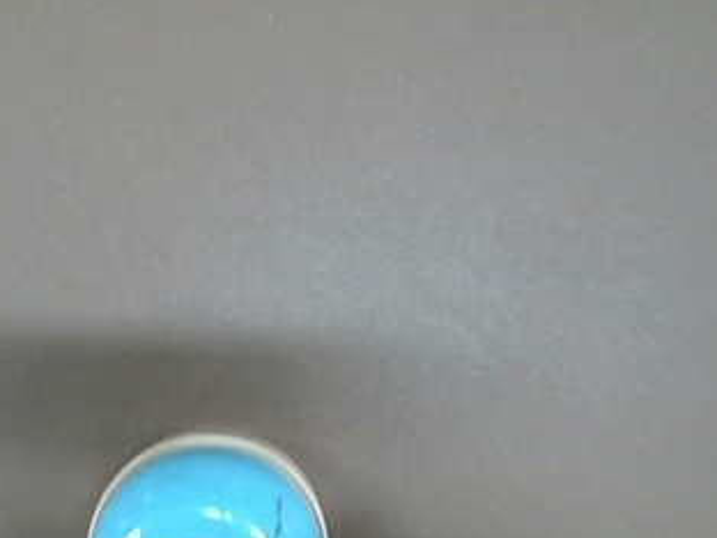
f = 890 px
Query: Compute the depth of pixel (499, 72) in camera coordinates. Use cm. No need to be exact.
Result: about 26 cm
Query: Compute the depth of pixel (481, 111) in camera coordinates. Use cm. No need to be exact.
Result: about 25 cm
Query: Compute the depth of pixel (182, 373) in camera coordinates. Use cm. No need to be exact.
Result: about 24 cm
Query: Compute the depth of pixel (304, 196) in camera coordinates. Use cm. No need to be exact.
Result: about 25 cm
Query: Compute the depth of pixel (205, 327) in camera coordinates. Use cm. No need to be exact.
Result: about 24 cm
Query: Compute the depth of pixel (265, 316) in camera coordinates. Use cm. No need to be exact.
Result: about 24 cm
